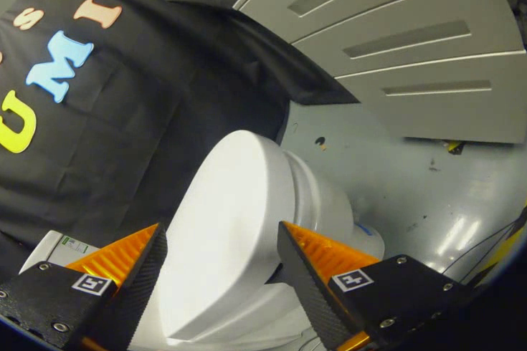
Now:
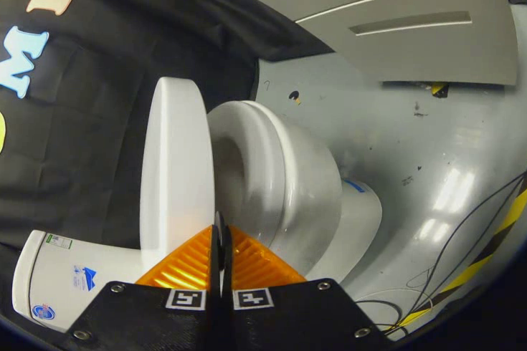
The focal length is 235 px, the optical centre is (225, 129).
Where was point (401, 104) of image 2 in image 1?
[418, 159]
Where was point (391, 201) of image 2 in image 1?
[395, 245]
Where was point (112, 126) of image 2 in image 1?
[141, 145]
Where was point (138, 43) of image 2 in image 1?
[178, 69]
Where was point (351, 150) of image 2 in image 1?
[366, 197]
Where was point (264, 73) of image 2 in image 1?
[294, 115]
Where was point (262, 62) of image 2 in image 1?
[293, 104]
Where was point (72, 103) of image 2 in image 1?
[106, 117]
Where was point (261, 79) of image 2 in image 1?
[289, 121]
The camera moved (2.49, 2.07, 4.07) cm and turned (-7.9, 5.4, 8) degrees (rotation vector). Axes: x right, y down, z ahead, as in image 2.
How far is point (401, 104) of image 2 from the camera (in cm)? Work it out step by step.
Same point in image 1: (418, 159)
Lens distortion: too large to triangulate
Depth by eye ≈ 44.9 cm
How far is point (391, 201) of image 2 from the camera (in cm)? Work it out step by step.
Same point in image 1: (395, 245)
Lens distortion: too large to triangulate
Depth by eye ≈ 40.2 cm
